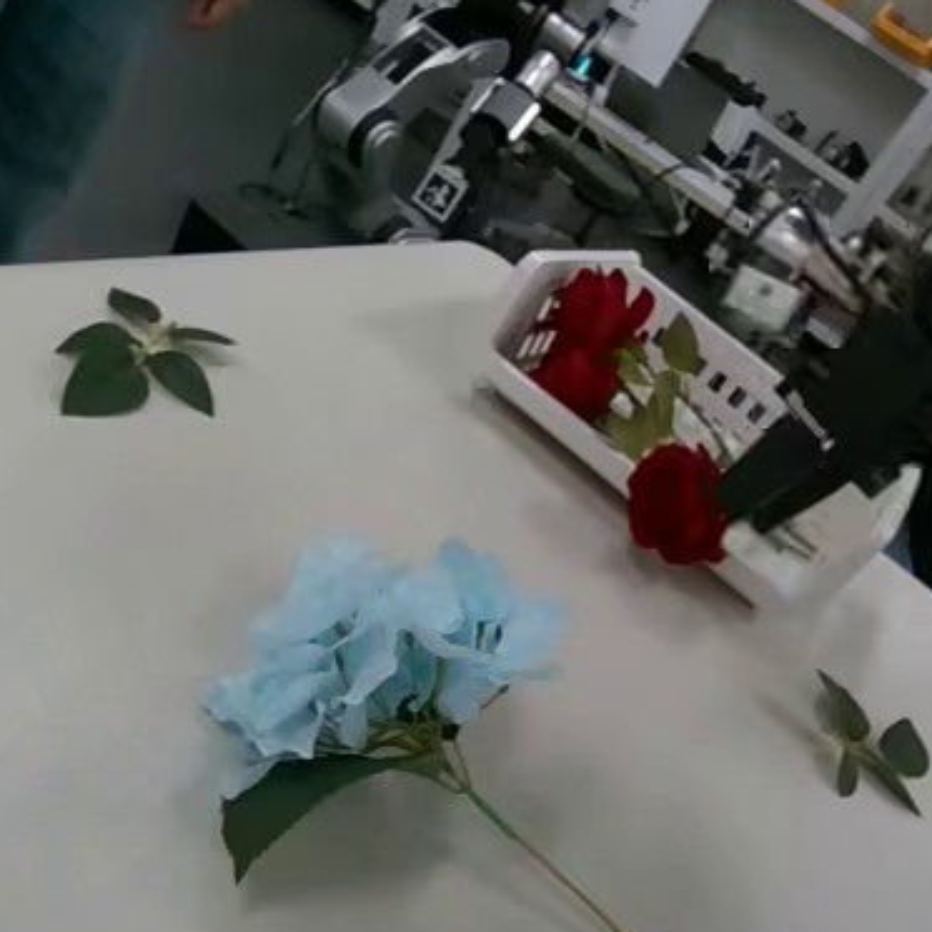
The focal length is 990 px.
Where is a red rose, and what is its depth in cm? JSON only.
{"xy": [582, 384], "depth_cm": 83.3}
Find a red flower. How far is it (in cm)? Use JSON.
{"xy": [595, 311], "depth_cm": 84.3}
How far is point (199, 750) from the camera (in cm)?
41.7
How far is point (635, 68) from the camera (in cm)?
291.5
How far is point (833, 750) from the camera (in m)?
0.695
